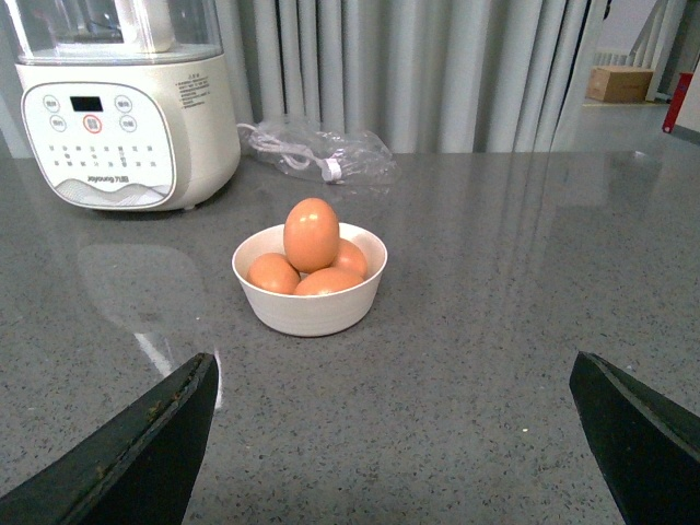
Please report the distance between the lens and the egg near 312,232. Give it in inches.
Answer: 12.6 in
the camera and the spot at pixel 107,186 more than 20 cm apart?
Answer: yes
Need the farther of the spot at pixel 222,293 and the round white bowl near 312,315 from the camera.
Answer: the spot at pixel 222,293
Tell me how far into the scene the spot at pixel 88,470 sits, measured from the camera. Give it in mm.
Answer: 63 mm
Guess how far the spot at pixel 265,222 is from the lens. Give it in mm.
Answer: 497 mm
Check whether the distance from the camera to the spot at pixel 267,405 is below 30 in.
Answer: yes
